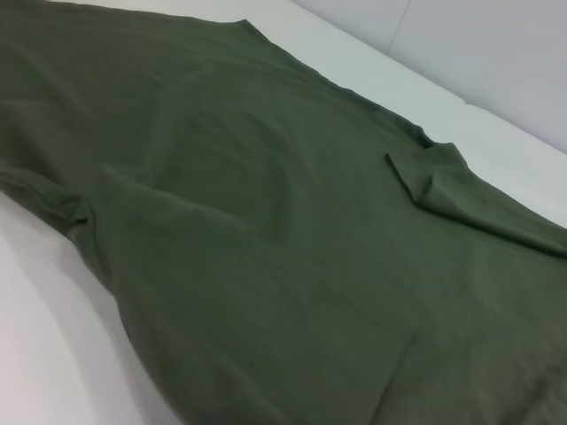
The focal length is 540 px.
So how far away from us is point 206,89 in this picture?
A) 0.917 meters
B) 0.562 meters
B) 0.562 meters
What's the depth of point 531,328 in this frame?
A) 0.543 meters
B) 0.263 meters
C) 0.378 meters
D) 0.780 meters
C) 0.378 meters
Point 65,158 and point 15,384: which one is nearer to the camera?
A) point 15,384
B) point 65,158
A) point 15,384
How far does point 57,392 lie from the point of view of this shot?
A) 0.221 meters
B) 0.104 meters
C) 0.049 meters
A) 0.221 meters
